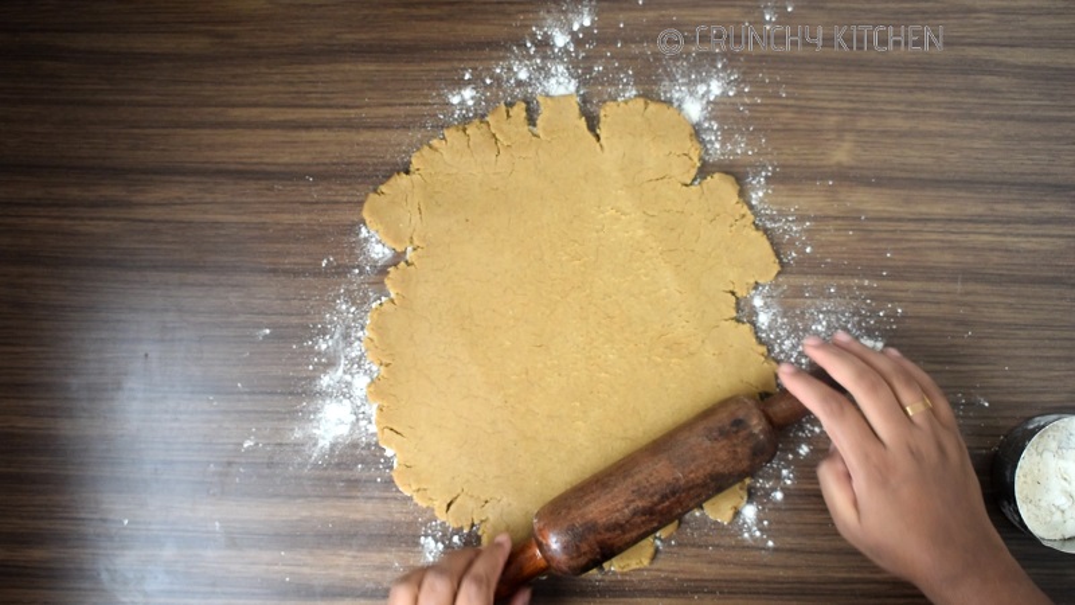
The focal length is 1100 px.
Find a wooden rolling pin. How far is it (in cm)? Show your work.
Pixel: (652, 487)
Opposite edges: (496, 592), (827, 379)
Size in the image = √((827 - 496)² + (592 - 379)²) = 394 px
Actual size ≈ 26.3 cm
Depth = focal length · actual size / size in the image = 1100 · 26.3 / 394 = 73.4 cm
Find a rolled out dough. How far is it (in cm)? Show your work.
Pixel: (554, 303)
Opposite edges: (409, 492), (691, 129)
Size in the image = √((691 - 409)² + (492 - 129)²) = 460 px
Actual size ≈ 33.8 cm
Depth = focal length · actual size / size in the image = 1100 · 33.8 / 460 = 80.8 cm
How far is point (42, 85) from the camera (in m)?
0.84
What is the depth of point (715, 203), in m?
0.81
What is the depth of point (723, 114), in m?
0.83
